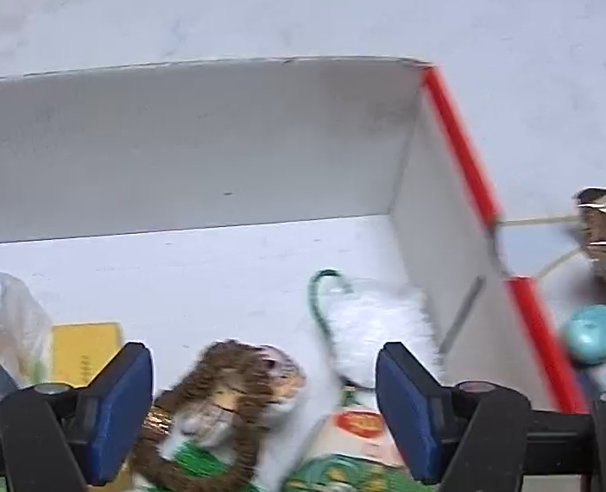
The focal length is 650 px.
Input: Checking: how far is the yellow carton at x=87, y=349 from my camera right now in cm?
Output: 26.8
Input: Camera-to-red-edged white cardboard box at x=143, y=154 range in cm?
Output: 30.8
Input: Now determine: the colourful packet at x=346, y=478 or the teal ball at x=596, y=331, which is farther from the camera?
Output: teal ball
Input: Is the spot at pixel x=590, y=160 nearer the camera than the spot at pixel x=550, y=28 is? Yes or no?
Output: yes
Input: distance from the red-edged white cardboard box at x=143, y=154 to the colourful packet at x=346, y=478 in cm?
Output: 17.9
Input: Less than 7 cm between the lens and the spot at pixel x=521, y=430? Yes or no?
Output: no
Input: Between the spot at pixel x=448, y=103 and the spot at pixel x=453, y=489, which is nearer the lens?
Output: spot at pixel x=453, y=489
